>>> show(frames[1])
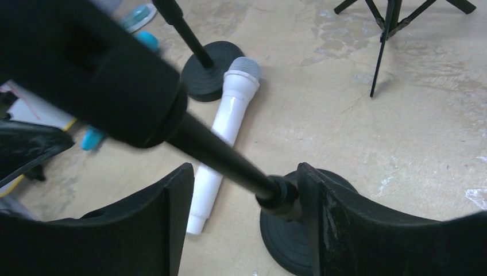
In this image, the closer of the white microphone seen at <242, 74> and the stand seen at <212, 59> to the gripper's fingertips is the white microphone.
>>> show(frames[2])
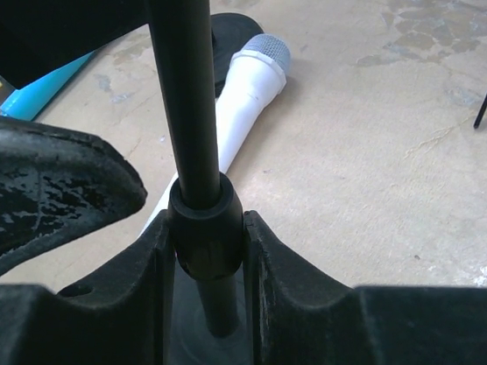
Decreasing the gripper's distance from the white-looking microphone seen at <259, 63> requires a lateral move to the right.
